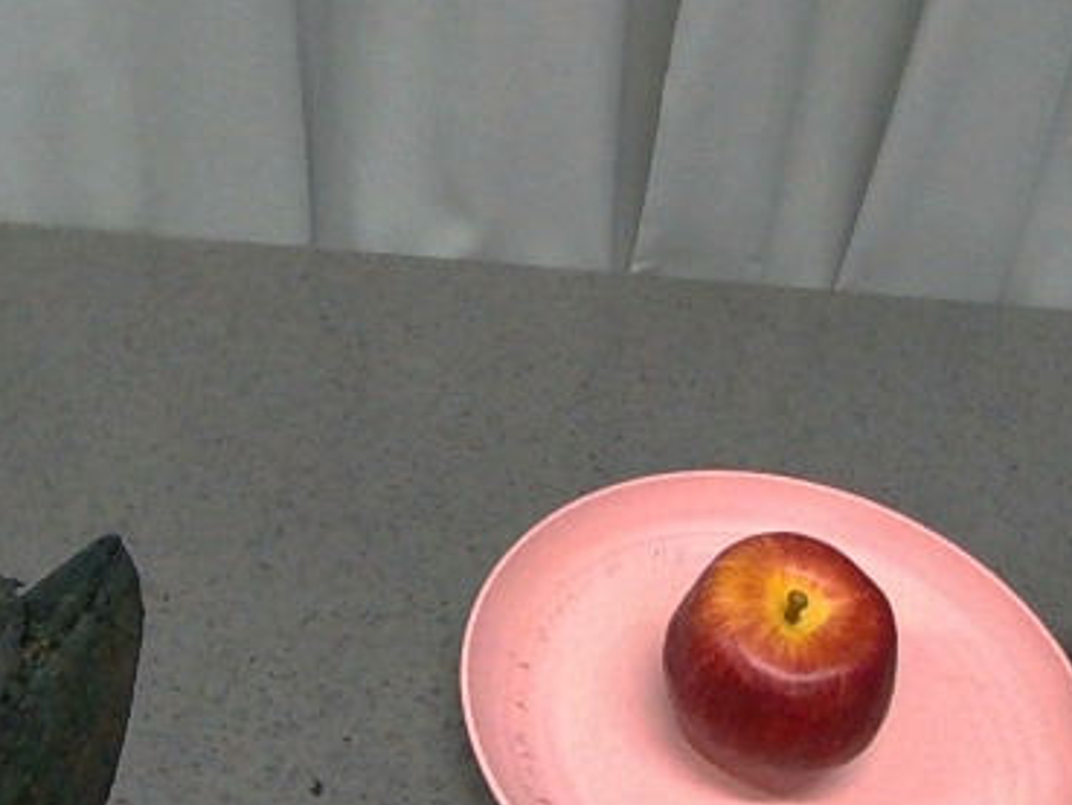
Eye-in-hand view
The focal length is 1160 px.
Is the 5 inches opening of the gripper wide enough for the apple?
Yep.
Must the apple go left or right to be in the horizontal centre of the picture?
Left.
